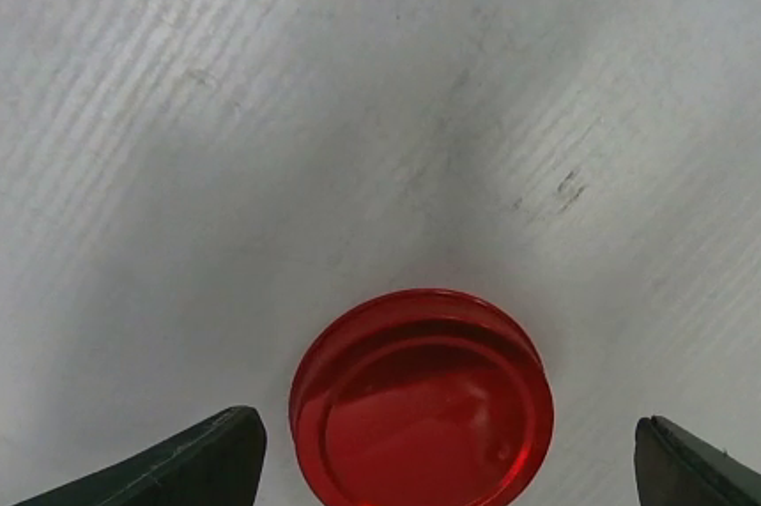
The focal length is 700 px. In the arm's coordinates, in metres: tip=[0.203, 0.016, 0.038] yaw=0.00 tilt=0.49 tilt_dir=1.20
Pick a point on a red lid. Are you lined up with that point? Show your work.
Red lid: pixel (422, 413)
Where the gripper would land: (439, 404)
Offset right in the picture ≈ -0.004 m
Offset up in the picture ≈ -0.002 m
Picture right, in the arm's axes = (cos(yaw), sin(yaw)) = (cos(0.00), sin(0.00)) = (1.000, 0.000)
Picture up, in the arm's axes = (-sin(yaw), cos(yaw)) = (0.000, 1.000)
Move = offset right × picture right + offset up × picture up = -0.004 × (1.000, 0.000) + (-0.002) × (0.000, 1.000) = (-0.004, -0.002) m
New position = tip + move = (0.203, 0.016) + (-0.004, -0.002) = (0.199, 0.014) m
Length of the move = √((-0.004)² + (-0.002)²) = 0.004 m
Lined up (within 0.02 m)? 0.004 < 0.02, so yes
